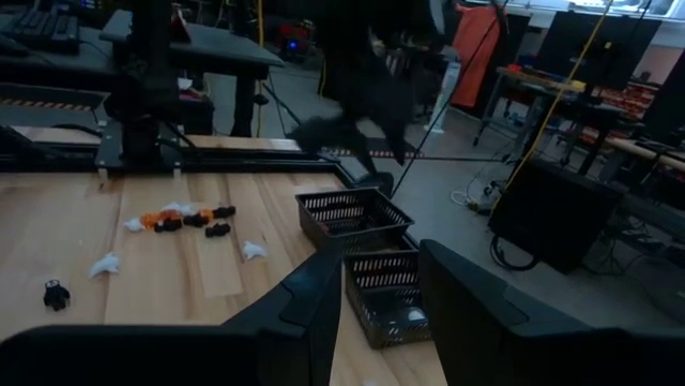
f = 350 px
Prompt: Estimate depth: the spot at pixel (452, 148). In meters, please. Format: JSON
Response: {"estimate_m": 3.93}

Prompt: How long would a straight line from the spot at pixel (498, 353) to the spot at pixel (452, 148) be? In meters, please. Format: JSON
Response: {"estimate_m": 4.08}

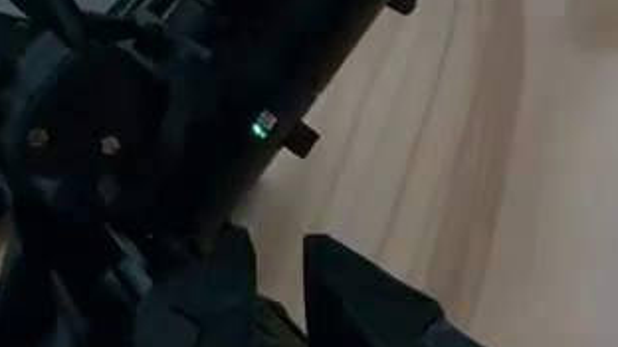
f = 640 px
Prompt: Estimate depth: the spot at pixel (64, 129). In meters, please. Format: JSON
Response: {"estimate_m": 0.15}

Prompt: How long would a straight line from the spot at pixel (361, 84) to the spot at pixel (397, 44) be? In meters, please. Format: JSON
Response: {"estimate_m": 0.05}

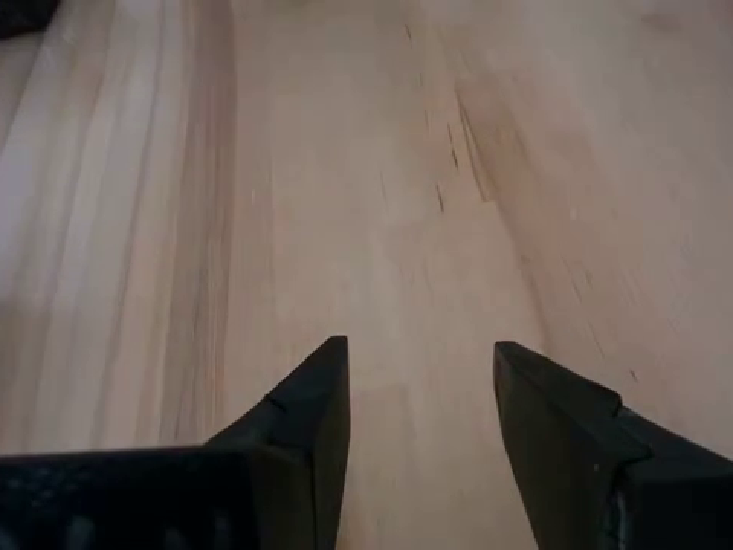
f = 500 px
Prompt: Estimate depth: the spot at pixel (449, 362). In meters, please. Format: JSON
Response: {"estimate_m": 0.17}

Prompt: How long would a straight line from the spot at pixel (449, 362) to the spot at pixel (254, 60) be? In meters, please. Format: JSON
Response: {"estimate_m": 0.21}

